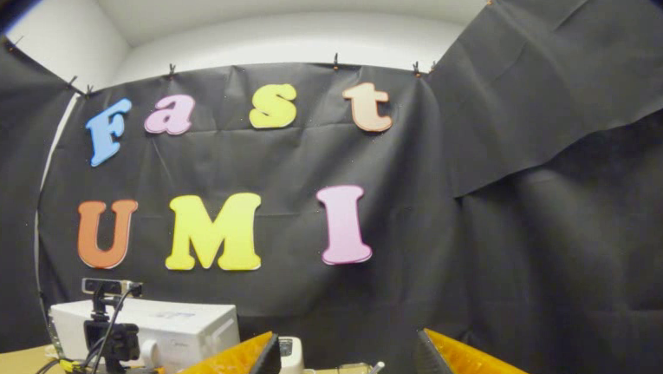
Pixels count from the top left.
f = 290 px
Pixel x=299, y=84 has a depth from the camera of 123.6 centimetres.
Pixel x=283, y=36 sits 151.3 centimetres from the camera.
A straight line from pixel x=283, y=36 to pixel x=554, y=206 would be 172.1 centimetres long.
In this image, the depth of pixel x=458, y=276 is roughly 89.0 centimetres.
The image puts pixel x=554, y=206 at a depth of 54.3 centimetres.
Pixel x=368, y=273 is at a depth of 90.9 centimetres.
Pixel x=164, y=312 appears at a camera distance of 49.1 centimetres.
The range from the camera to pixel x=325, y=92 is 123.2 centimetres.
